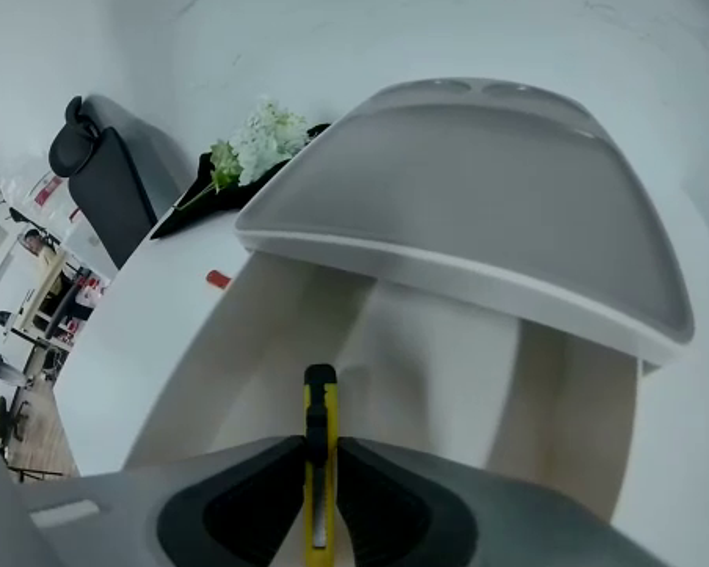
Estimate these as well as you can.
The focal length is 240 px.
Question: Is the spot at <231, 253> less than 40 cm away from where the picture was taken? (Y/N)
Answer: Y

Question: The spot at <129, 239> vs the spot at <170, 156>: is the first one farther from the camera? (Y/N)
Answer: Y

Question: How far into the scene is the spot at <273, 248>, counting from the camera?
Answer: 10.2 cm

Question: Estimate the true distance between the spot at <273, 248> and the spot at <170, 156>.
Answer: 66.2 cm

